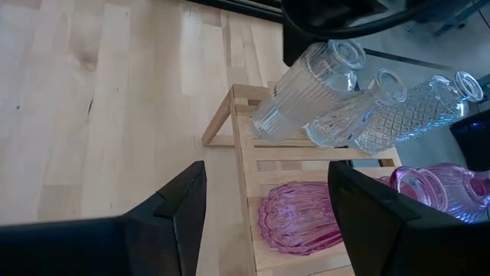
- Estimate the camera's range to the ribbed pink vase @ (298, 226).
- ~23.2 centimeters
- Would the gripper have to move left or right to meet the ribbed pink vase @ (298, 226)?
- right
- wrist cam says up or down from the gripper axis for the ribbed pink vase @ (298, 226)?
- down
